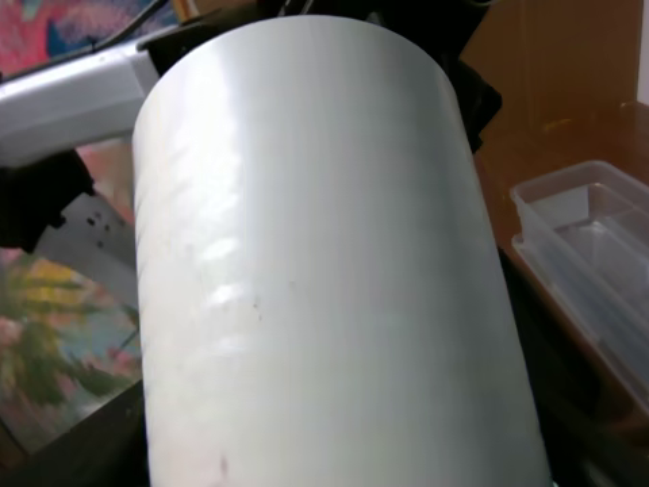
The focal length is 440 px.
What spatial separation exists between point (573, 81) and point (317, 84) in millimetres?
1006

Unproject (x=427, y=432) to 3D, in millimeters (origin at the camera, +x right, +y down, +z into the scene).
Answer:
(12, 22, 51)

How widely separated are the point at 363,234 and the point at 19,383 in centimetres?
183.9

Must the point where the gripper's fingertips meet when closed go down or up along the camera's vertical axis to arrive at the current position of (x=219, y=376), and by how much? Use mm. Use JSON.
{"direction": "up", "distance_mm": 18}

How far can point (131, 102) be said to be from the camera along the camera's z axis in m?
0.290

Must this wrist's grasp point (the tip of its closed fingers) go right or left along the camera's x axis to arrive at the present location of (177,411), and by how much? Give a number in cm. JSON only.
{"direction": "left", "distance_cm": 1.9}

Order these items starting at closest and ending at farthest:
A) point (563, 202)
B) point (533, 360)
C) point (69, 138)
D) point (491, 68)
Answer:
point (69, 138), point (533, 360), point (563, 202), point (491, 68)

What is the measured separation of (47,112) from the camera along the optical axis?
311 mm

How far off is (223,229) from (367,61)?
36 millimetres

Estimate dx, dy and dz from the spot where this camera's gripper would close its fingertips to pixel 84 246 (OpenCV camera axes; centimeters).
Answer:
(-21.5, -3.1, 29.7)

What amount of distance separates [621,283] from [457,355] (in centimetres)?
60.0

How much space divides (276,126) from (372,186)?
17mm

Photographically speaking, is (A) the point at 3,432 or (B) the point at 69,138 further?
(A) the point at 3,432

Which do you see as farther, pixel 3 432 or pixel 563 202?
pixel 3 432

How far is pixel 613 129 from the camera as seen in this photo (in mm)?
842

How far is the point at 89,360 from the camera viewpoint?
1442mm

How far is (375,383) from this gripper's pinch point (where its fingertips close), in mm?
47

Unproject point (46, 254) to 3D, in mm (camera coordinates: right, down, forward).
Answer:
(-250, 10, 392)

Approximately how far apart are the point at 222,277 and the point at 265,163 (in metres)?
0.017

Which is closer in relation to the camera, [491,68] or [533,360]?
[533,360]

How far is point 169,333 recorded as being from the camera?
6.1 cm

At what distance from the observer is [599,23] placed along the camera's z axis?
822mm

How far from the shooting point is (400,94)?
7.2 centimetres

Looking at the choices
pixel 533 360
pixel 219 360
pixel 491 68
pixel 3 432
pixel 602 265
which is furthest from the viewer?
pixel 3 432

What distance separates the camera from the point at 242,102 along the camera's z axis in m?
0.067

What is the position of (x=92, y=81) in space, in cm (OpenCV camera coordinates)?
(-15.3, -10.7, 28.7)

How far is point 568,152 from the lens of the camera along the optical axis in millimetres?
826
